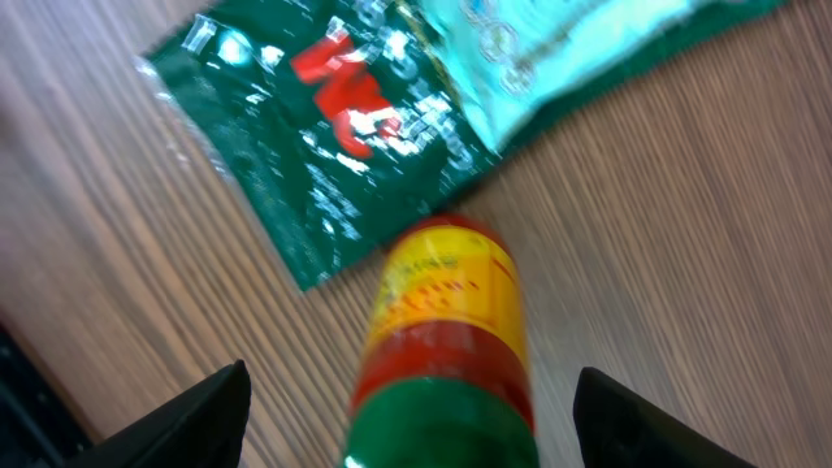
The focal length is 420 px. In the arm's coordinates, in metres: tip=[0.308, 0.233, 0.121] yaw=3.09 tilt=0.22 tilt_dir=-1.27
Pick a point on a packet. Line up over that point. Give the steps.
Packet: at (321, 86)
Spot straight below the gripper: (411, 387)
Error right in the image ≈ -0.052 m
Error up in the image ≈ 0.078 m
Image right, in the arm's axes = (cos(yaw), sin(yaw)) = (cos(3.09), sin(3.09)) = (-0.999, 0.052)
Image up, in the arm's axes = (-sin(yaw), cos(yaw)) = (-0.052, -0.999)
Move = error right * image right + error up * image up = -0.052 * (-0.999, 0.052) + 0.078 * (-0.052, -0.999) = (0.048, -0.081) m
New position = tip + move = (0.308, 0.233) + (0.048, -0.081) = (0.356, 0.152) m
Distance to move = sqrt(0.048^2 + (-0.081)^2) = 0.094 m
Already lined up (within 0.02 m)? 0.094 >= 0.02, so no
